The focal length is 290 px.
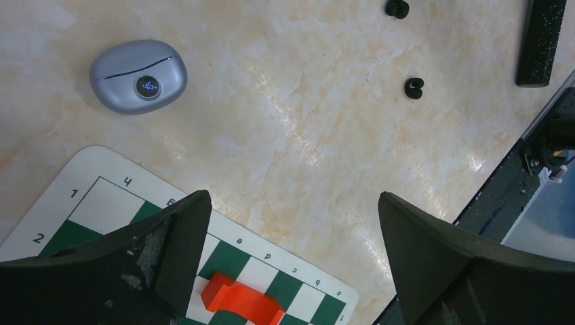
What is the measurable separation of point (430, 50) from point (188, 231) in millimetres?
372

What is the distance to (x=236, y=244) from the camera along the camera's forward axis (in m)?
0.276

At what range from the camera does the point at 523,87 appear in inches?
18.98

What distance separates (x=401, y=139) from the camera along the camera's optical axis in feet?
1.193

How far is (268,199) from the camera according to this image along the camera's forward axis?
28.8 centimetres

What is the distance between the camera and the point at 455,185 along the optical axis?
42.8 centimetres

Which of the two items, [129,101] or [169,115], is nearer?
[129,101]

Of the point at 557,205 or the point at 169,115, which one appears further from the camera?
the point at 557,205

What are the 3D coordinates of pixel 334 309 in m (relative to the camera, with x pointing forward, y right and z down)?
(0.345, 0.050, 0.175)

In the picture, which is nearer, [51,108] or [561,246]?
[51,108]

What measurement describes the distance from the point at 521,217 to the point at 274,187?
495mm

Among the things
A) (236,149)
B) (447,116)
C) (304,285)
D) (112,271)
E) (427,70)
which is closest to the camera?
(112,271)

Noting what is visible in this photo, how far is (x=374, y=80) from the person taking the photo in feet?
1.088

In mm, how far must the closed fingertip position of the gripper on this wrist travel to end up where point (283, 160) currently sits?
143

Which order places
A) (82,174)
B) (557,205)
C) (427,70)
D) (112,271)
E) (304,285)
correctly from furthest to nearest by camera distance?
(557,205), (427,70), (304,285), (82,174), (112,271)

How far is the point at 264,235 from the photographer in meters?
0.290

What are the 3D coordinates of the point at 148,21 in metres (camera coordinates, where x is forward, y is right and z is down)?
(0.221, -0.109, -0.108)

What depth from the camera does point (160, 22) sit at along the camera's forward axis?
22.5 cm

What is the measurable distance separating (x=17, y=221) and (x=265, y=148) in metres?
0.190

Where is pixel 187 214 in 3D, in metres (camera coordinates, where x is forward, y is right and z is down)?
(0.119, -0.042, 0.021)

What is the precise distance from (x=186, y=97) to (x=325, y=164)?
154 mm

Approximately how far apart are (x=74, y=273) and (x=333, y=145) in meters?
0.275

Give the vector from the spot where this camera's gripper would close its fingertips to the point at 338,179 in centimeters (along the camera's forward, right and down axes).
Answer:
(17.6, 5.1, -0.1)

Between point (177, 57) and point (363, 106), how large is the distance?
0.660 feet

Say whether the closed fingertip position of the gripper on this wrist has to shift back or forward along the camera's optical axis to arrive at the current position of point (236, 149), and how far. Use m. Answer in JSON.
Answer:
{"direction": "forward", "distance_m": 0.117}

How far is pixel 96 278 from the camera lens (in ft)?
0.216

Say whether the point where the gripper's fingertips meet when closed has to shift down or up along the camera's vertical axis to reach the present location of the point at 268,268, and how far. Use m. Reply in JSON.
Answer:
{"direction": "down", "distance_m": 0.088}
